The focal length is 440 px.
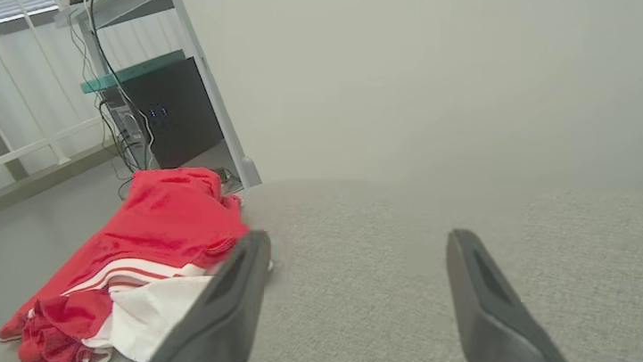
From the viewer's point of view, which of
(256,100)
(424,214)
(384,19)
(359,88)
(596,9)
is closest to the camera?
(424,214)

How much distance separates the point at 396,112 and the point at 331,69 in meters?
0.156

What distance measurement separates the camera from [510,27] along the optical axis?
615mm

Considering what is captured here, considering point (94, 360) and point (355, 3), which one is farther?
point (355, 3)

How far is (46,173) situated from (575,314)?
2.946m

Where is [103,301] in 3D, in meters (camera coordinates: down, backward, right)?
(0.095, -0.352, -0.172)

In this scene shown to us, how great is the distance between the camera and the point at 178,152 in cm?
223.6

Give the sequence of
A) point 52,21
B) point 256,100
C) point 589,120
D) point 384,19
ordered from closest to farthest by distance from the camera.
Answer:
point 589,120 < point 384,19 < point 256,100 < point 52,21

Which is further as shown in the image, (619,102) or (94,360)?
(619,102)

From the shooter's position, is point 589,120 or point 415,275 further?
point 589,120

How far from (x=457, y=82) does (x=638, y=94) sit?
251 mm

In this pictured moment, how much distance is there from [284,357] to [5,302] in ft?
6.969

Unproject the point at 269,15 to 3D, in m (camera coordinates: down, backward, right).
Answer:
(-0.326, -0.891, -0.101)

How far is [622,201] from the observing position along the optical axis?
32.2cm

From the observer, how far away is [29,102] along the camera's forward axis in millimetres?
2594

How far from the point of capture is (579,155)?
0.636 meters

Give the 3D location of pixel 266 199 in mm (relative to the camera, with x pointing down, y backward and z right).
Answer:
(22, -532, -66)

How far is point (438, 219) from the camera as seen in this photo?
0.365 meters

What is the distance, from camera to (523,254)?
0.286 m

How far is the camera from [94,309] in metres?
0.340

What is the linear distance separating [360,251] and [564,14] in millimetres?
451

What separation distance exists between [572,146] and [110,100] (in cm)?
198.8

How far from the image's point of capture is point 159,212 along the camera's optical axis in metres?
0.395
